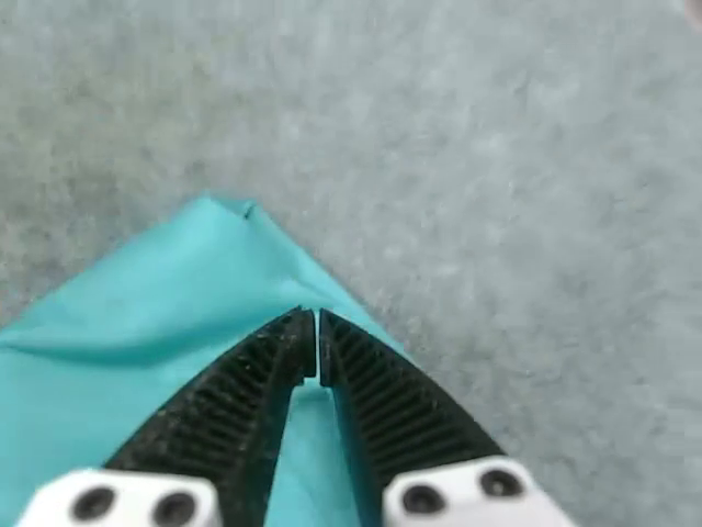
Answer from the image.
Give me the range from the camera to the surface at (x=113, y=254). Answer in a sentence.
Measured from the camera, the surface at (x=113, y=254) is 167 millimetres away.

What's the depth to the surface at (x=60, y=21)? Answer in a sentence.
From where the picture was taken, the surface at (x=60, y=21) is about 172 millimetres away.

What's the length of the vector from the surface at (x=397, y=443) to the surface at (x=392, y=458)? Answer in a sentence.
The estimated distance from the surface at (x=392, y=458) to the surface at (x=397, y=443) is 4 millimetres.

